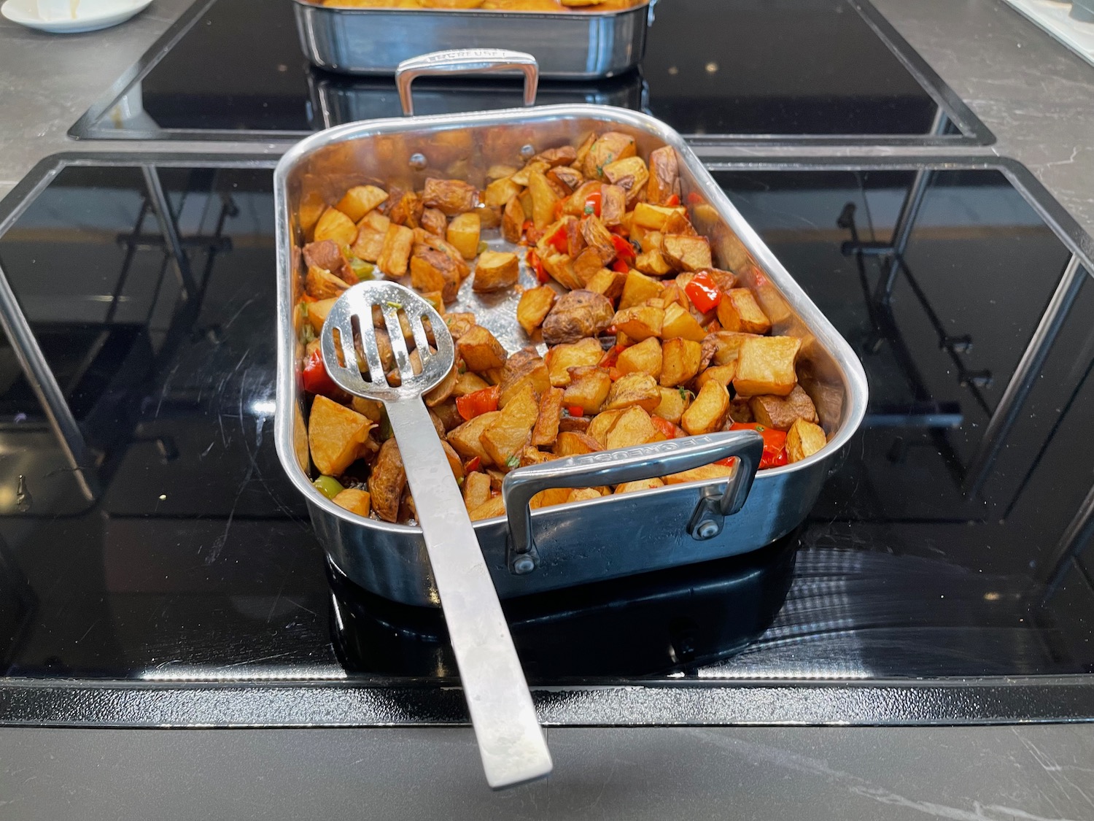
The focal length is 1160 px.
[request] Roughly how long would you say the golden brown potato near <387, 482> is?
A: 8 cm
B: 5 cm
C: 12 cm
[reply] B
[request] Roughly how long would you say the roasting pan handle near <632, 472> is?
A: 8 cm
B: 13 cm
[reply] B
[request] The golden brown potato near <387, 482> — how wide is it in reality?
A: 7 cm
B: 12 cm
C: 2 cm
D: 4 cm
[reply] C
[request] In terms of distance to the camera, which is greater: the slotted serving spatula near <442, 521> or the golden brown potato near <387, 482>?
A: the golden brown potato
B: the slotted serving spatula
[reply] A
